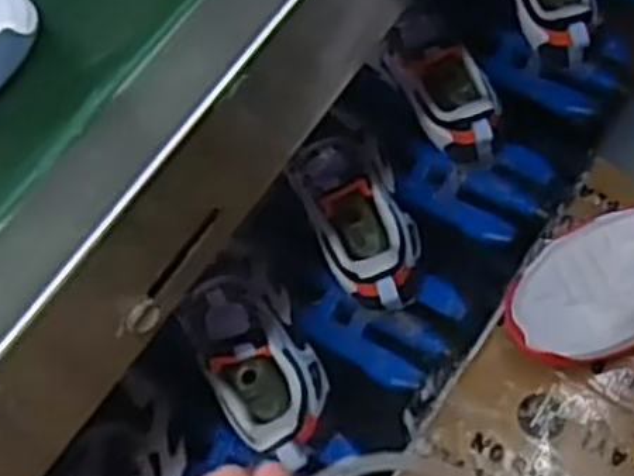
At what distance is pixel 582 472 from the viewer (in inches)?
25.72

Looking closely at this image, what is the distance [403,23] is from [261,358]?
0.27 metres

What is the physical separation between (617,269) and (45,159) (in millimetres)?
423

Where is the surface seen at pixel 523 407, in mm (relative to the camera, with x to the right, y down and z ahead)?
(143, 118, 680)

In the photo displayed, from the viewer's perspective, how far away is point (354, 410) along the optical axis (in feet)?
3.22

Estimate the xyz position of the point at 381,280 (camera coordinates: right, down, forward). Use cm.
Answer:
(4.6, 3.0, 69.5)

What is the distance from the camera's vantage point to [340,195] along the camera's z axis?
71.4 cm

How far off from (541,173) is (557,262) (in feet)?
0.36

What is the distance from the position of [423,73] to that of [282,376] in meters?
0.25

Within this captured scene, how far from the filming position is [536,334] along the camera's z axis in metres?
0.67

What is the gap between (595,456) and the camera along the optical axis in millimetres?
654

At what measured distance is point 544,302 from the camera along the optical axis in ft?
2.23

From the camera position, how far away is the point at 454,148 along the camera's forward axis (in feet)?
2.52

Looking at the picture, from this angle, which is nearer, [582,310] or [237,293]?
[582,310]

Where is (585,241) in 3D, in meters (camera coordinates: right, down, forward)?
(0.194, 0.003, 0.696)

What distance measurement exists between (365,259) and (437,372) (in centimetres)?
10.3

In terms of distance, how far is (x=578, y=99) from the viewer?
2.606 ft

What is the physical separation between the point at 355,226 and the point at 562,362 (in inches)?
6.96

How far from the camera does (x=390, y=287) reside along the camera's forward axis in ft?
2.28
